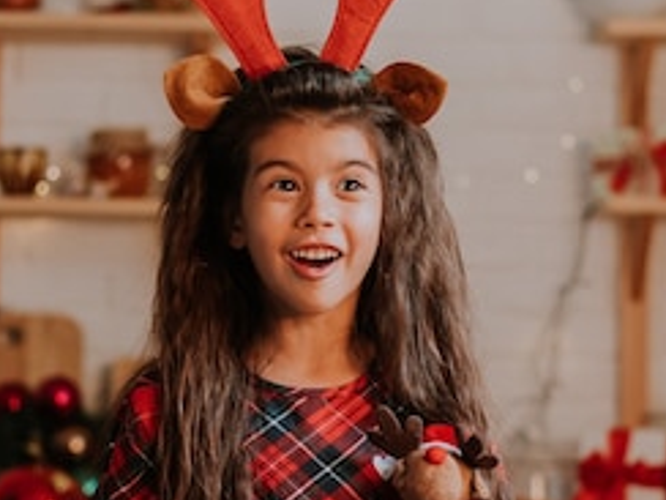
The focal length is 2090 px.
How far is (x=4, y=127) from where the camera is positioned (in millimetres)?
3702

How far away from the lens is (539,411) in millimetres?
3703

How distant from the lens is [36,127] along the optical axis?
3699mm

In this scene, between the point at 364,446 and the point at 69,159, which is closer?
the point at 364,446

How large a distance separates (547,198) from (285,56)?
169 centimetres

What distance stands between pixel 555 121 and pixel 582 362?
43 cm

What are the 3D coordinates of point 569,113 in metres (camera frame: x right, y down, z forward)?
(0.42, -0.24, 3.71)

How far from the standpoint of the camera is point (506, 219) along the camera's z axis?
3.70 meters

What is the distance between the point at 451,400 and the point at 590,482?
4.92 ft

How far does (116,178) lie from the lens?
3552 mm

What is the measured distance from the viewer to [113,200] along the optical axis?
352cm

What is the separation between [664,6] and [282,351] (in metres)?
1.77

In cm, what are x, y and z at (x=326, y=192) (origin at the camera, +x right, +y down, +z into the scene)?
(-1, -5, 194)

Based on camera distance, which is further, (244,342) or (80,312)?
(80,312)

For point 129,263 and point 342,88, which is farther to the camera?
point 129,263

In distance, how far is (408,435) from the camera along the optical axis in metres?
1.85

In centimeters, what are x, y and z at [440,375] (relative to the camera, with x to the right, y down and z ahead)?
(10, 12, 203)

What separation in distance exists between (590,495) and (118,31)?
1119 millimetres

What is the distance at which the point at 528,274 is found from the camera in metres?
3.71

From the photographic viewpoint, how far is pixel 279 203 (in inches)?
76.5

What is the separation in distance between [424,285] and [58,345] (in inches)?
66.7
